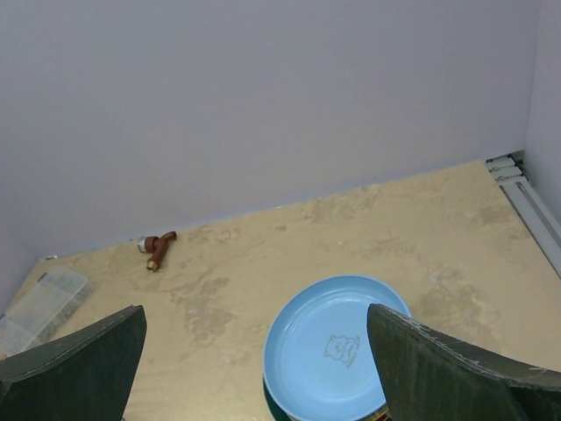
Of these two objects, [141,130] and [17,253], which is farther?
[17,253]

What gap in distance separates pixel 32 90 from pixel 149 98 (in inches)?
8.97

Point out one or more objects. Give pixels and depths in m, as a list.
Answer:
- light blue plate (337, 346): 0.491 m

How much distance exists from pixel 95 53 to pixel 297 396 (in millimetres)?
637

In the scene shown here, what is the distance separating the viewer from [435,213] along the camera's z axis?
68.2 centimetres

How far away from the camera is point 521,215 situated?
0.640m

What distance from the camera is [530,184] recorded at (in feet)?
2.393

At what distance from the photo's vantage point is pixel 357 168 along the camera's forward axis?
77.6 cm

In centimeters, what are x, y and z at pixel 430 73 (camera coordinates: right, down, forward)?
(25.0, -22.9, 65.0)

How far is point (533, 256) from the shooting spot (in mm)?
564

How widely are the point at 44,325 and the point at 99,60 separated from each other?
530 millimetres

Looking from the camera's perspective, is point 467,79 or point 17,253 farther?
point 17,253

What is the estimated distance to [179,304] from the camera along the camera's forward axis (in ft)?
2.336

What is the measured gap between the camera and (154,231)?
3.018ft

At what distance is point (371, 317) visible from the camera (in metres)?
0.138

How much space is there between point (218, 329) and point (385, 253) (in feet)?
1.021

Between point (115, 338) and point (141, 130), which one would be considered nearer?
point (115, 338)

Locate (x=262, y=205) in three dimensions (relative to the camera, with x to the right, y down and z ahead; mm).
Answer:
(-41, -10, 848)
